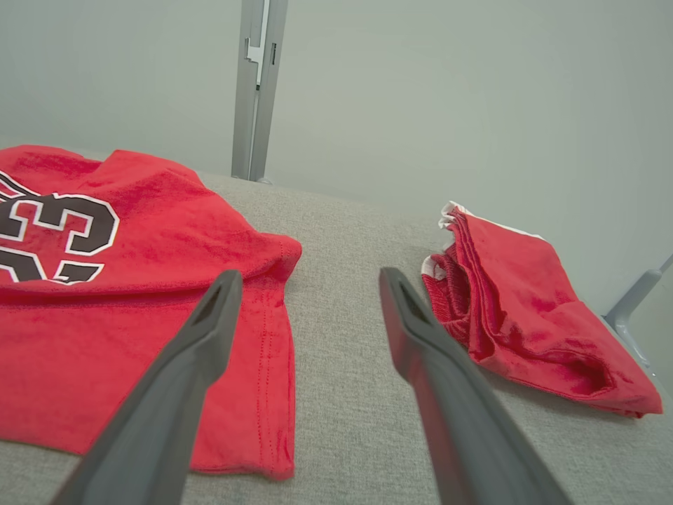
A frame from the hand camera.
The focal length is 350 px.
Prompt: Can you tell how far pixel (294, 366) is from the camera in cm?
Response: Estimated at 21.3cm.

Prompt: Estimate how far from the lens pixel (653, 210) is. [cm]
Response: Roughly 74.1cm.

Prompt: Tell me the distance between the camera and pixel (48, 57). [cm]
Response: 53.3cm, roughly.

Prompt: dist pixel (653, 210) to pixel (294, 366) in cm?
Response: approx 85.7cm

Prompt: what is distance of pixel (507, 331) to the camera
[cm]
Response: 23.6cm or so.

